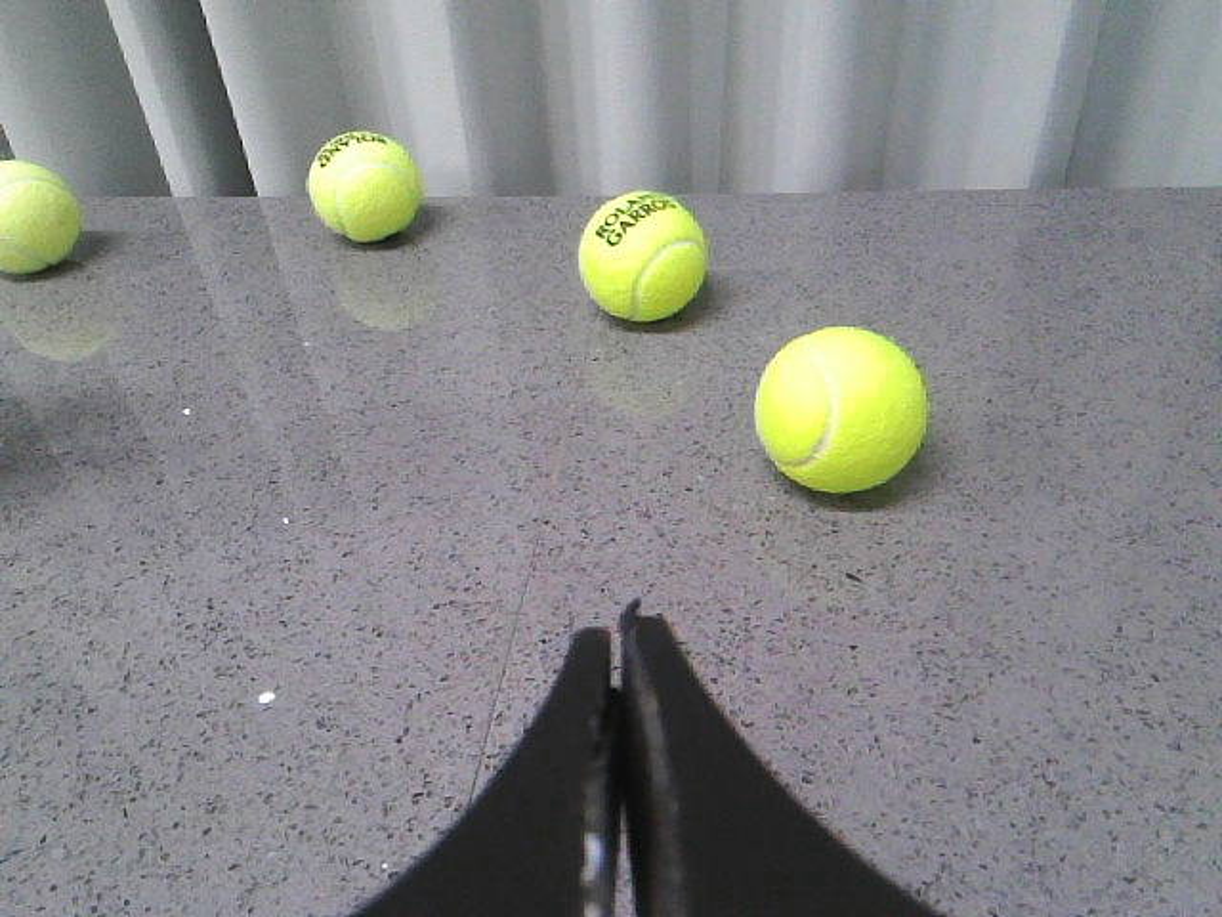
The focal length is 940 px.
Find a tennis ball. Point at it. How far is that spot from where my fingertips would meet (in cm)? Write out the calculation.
Where the fingertips would meet: at (629, 694), depth ≈ 11.7 cm
Tennis ball: at (842, 402), depth ≈ 35.0 cm
Forward = object depth - fingertip depth = 35.0 - 11.7 = 23.3 cm
Right of the fingertips ≈ 8.6 cm
Down from the fingertips ≈ -4.5 cm
Distance = √(forward² + right² + down²) = √(23.3² + 8.6² + (-4.5)²) = 25.2 cm
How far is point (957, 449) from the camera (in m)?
0.406
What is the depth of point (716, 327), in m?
0.501
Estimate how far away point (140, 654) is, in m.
0.341
